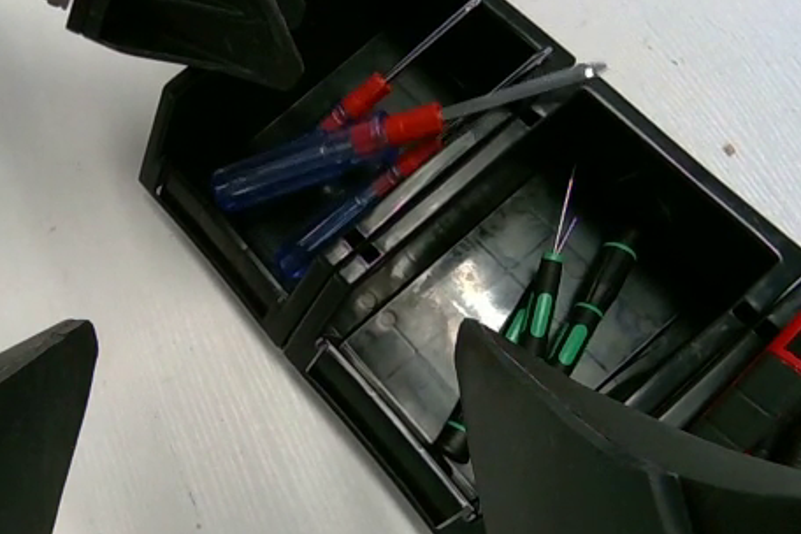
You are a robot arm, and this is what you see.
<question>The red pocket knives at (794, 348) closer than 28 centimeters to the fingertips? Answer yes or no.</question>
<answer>yes</answer>
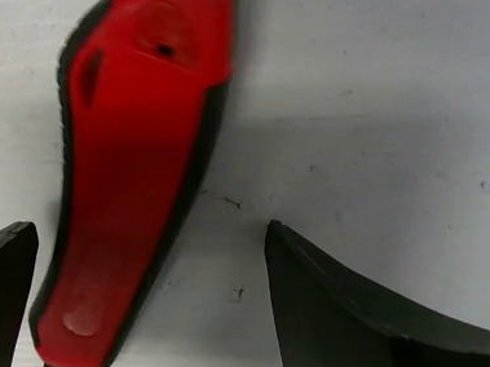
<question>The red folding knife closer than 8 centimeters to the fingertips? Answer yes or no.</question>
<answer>yes</answer>
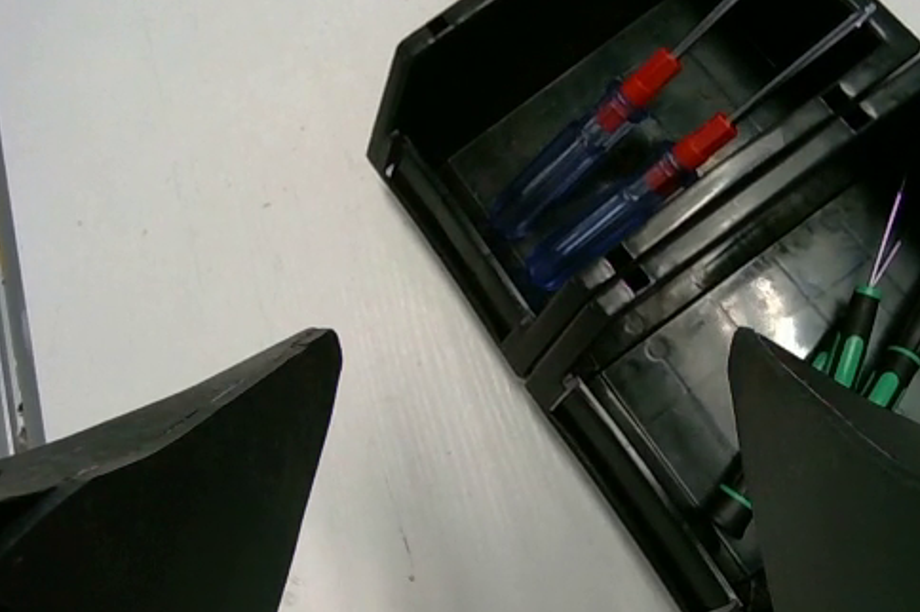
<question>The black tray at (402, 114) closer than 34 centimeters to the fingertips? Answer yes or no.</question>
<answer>yes</answer>
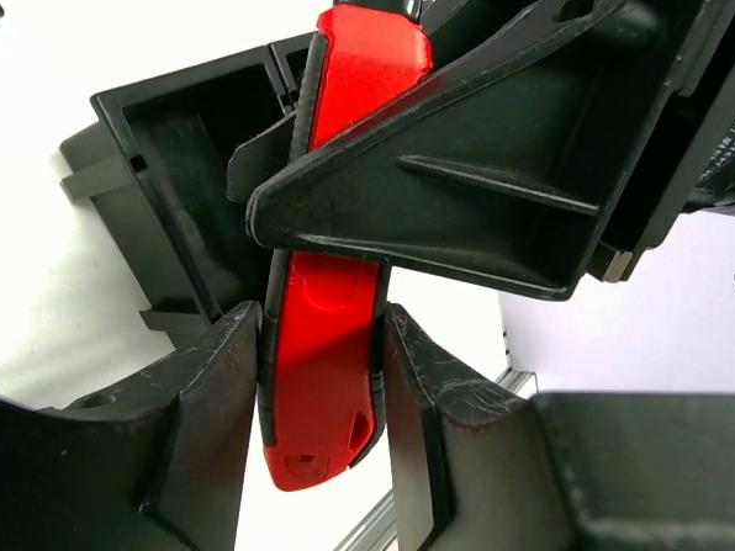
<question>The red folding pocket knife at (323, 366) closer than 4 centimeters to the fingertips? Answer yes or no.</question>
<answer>yes</answer>
